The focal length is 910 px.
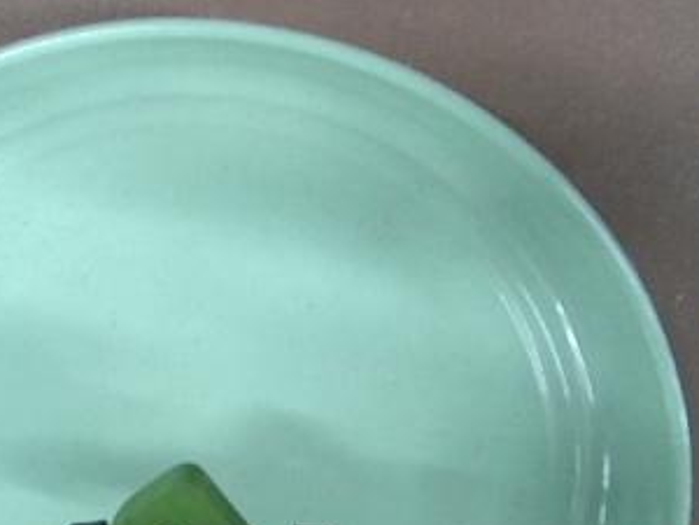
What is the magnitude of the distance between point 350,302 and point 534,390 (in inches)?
1.76

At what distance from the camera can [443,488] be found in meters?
0.206

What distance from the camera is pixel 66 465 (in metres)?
0.197

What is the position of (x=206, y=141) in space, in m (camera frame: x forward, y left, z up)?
(0.180, 0.029, 0.024)

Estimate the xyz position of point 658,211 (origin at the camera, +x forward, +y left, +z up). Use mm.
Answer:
(199, -65, 11)

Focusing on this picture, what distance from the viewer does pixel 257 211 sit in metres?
0.186

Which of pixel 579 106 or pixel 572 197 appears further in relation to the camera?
pixel 579 106

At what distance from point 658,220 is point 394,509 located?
8.5 cm

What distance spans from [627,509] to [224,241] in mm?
101

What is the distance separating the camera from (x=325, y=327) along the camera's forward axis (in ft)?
0.638

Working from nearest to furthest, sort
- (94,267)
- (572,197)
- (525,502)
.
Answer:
(572,197) < (94,267) < (525,502)

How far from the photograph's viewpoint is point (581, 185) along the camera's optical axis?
0.645 feet

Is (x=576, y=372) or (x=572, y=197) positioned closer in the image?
(x=572, y=197)

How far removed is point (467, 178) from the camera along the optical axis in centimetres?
17.8

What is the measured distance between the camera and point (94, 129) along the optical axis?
0.176 m

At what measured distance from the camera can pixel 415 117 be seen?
16.8 cm

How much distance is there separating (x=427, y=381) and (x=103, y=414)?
71 millimetres
